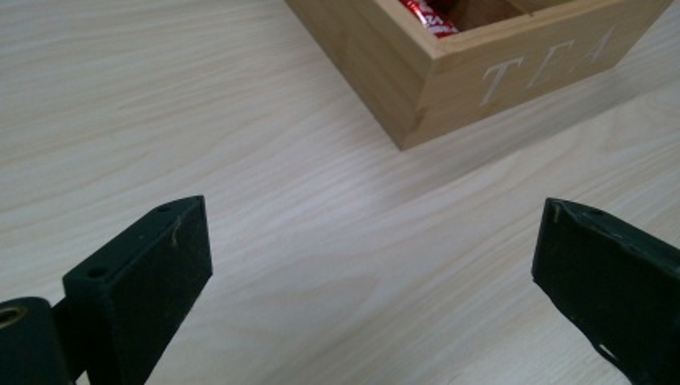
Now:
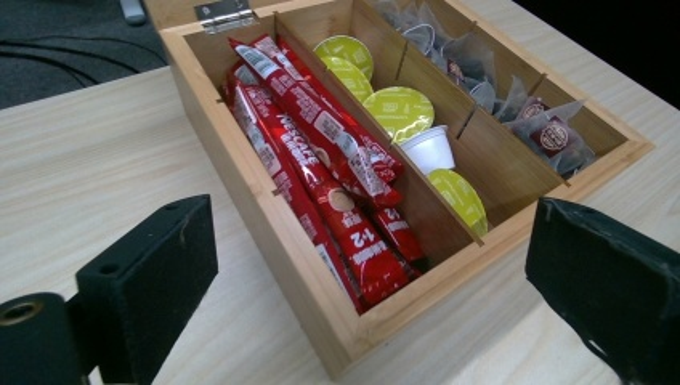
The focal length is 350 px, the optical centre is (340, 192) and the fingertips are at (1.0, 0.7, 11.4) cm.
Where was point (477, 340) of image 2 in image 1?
[519, 140]
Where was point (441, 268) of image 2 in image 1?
[498, 25]
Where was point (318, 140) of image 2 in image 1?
out of view
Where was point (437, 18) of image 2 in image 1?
out of view
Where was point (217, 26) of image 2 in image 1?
out of view
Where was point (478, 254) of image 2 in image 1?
[528, 20]
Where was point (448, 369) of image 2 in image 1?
[494, 155]
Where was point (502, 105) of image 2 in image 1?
out of view
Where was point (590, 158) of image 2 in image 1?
out of view
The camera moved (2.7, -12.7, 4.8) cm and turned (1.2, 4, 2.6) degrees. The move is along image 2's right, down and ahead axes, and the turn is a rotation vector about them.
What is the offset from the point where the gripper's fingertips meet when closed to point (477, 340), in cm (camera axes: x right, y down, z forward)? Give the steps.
In image 1: (519, 140)
Lens distortion: small
Without the rotation = (519, 140) rotated by (-1.2, -4, -2.6) degrees = (486, 142)
Parallax in y = 142 - 340 = -198 px
Pixels from centre = 142 - 192 = -50 px
Depth = (focal length × move down - pixels from centre × move ahead) / parallax = (350 × (-12.7) - (-50) × 4.8) / (-198) = (-4445 - (-240)) / (-198) = -4205 / (-198) = 21.2 cm
Right of the camera ≈ 8.4 cm
Down from the camera ≈ 9.1 cm
Offset = (right, down, depth) - fingertips = (8.4, 9.1, 21.2) - (1.0, 0.7, 11.4) = (7.4, 8.4, 9.8) cm
Would the fingertips close on that exact spot? no
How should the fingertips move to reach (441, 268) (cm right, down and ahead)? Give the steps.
In image 1: (498, 25)
Lens distortion: small
Without the rotation = (498, 25) rotated by (-1.2, -4, -2.6) degrees = (461, 32)
Parallax in y = 32 - 268 = -236 px
Pixels from centre = 32 - 192 = -160 px
Depth = (focal length × move down - pixels from centre × move ahead) / parallax = (350 × (-12.7) - (-160) × 4.8) / (-236) = (-4445 - (-768)) / (-236) = -3677 / (-236) = 15.6 cm
Right of the camera = (x - centre x) × depth / focal length = (441 - 340) × 15.6 / 350 = 4.5 cm
Down from the camera = (y - centre y) × depth / focal length = (268 - 192) × 15.6 / 350 = 3.4 cm
Offset = (right, down, depth) - fingertips = (4.5, 3.4, 15.6) - (1.0, 0.7, 11.4) = (3.5, 2.7, 4.2) cm
Would the fingertips close on that exact spot? no
